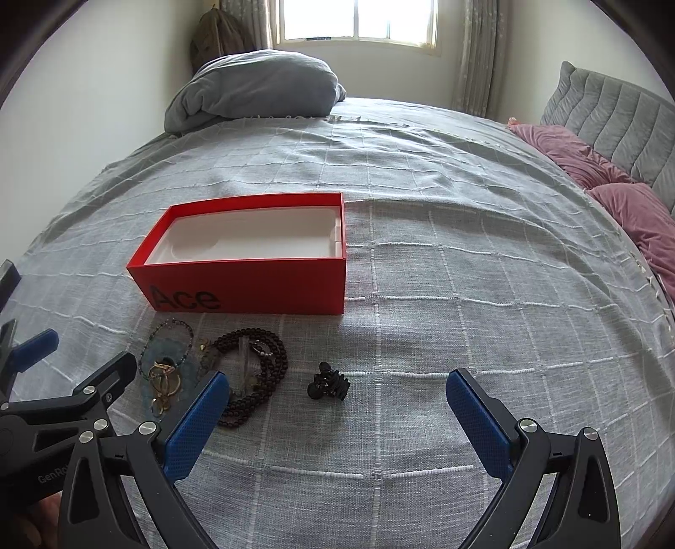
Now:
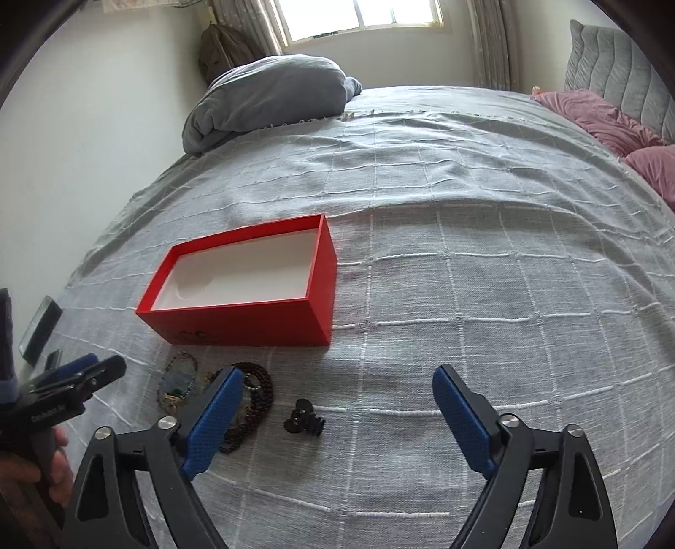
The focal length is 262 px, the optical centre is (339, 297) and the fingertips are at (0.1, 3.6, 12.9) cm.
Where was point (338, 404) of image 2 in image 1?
[358, 369]
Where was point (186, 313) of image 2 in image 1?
[191, 267]
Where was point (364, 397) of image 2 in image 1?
[383, 361]
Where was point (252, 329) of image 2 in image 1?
[268, 291]
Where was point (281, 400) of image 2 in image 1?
[296, 367]
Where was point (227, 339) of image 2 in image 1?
[232, 304]
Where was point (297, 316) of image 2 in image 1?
[326, 278]
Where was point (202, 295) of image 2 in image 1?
[205, 255]
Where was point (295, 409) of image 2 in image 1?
[318, 372]
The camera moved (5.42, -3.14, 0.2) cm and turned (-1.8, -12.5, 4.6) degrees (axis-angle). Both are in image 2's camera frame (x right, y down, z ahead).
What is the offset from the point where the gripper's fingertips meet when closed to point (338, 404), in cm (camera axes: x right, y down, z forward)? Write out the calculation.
In image 1: (358, 369)
Lens distortion: small
With the camera's turn undone = (358, 369) rotated by (1.8, 12.5, -4.6) degrees = (423, 359)
Parallax in x = 423 - 338 = 85 px
Pixels from centre = 423 - 339 = 84 px
Depth = (focal length * move right - pixels from centre * move ahead) / parallax = (262 * 5.42 - 84 * 0.2) / 85 = (1420.04 - 16.8) / 85 = 1403.24 / 85 = 16.5 cm
Right of the camera ≈ -0.1 cm
Down from the camera ≈ 7.2 cm
Offset = (right, down, depth) - fingertips = (-0.1, 7.2, 16.5) - (0.1, 3.6, 12.9) = (-0.2, 3.6, 3.6) cm
Between the fingers? no
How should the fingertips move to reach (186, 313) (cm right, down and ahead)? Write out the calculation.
In image 1: (191, 267)
Lens distortion: too large to triangulate
Depth ≈ 17.4 cm
Right of the camera ≈ -11.7 cm
Down from the camera ≈ 1.2 cm
Offset = (right, down, depth) - fingertips = (-11.7, 1.2, 17.4) - (0.1, 3.6, 12.9) = (-11.8, -2.4, 4.5) cm
Between the fingers? no
